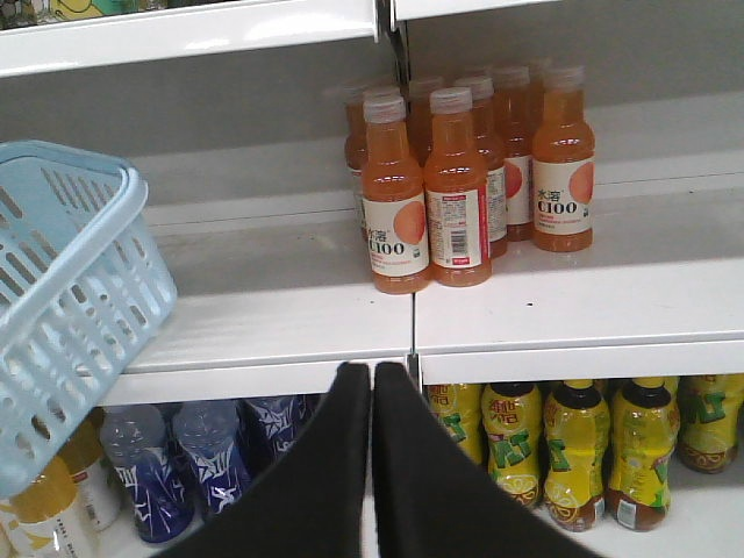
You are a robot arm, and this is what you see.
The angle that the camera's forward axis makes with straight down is 63°.
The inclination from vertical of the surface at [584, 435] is 6°.
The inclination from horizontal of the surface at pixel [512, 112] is 81°.
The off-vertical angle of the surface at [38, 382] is 6°.
